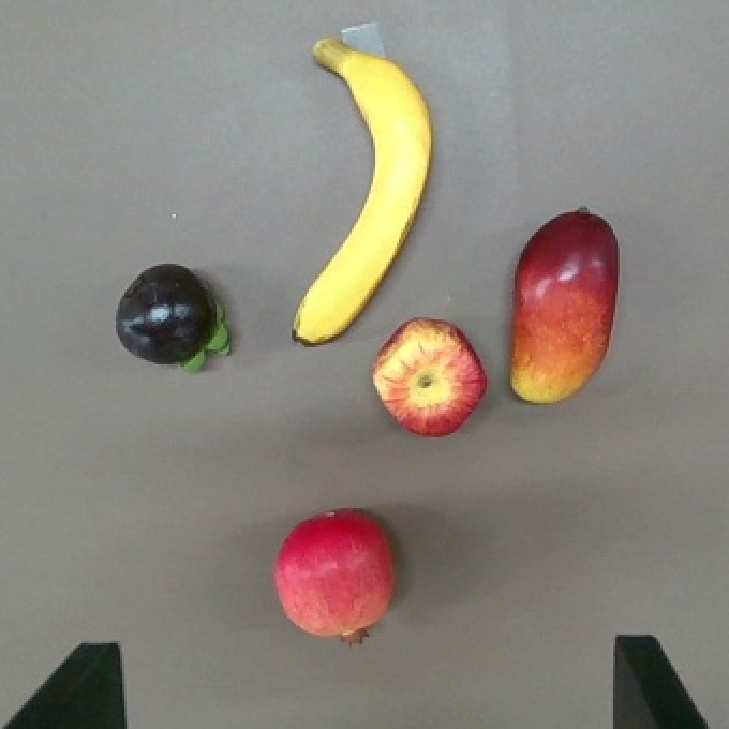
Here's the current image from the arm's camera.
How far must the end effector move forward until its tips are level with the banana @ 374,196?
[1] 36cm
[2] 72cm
1

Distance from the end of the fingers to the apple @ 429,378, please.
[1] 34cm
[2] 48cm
1

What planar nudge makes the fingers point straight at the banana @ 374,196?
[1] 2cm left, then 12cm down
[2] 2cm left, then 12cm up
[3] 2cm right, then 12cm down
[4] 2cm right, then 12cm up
2

